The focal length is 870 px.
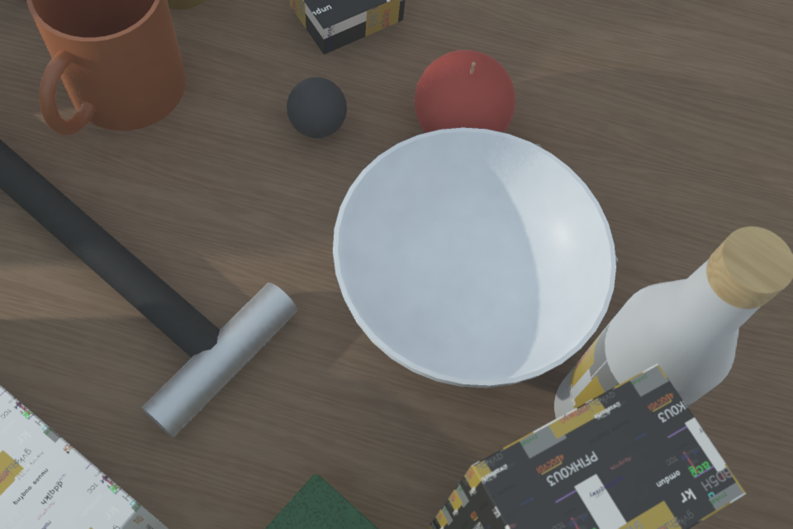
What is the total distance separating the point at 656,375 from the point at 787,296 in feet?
0.903

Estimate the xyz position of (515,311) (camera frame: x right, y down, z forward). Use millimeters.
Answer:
(79, 31, 584)

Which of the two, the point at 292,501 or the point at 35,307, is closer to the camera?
the point at 292,501

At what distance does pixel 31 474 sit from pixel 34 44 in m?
0.362

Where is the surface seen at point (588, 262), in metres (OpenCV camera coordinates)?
(0.126, -0.001, 0.572)

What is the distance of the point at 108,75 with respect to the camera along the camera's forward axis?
1.868 ft

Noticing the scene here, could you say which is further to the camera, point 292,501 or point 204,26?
point 204,26

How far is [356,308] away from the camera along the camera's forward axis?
1.769ft

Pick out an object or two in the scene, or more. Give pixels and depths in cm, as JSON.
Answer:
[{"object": "mug", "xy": [111, 66], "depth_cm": 56.2}, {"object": "hammer", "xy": [153, 299], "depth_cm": 54.8}]

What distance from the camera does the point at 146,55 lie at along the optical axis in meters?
0.571

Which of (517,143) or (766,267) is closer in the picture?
(766,267)

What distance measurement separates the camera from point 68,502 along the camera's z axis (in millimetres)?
424

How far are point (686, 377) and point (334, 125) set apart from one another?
1.007 feet

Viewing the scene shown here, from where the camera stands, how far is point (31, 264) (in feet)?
1.901

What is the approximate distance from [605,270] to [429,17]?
263mm

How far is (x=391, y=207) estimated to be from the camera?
0.594 m

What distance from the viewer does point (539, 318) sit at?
577mm

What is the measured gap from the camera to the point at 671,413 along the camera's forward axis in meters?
0.378
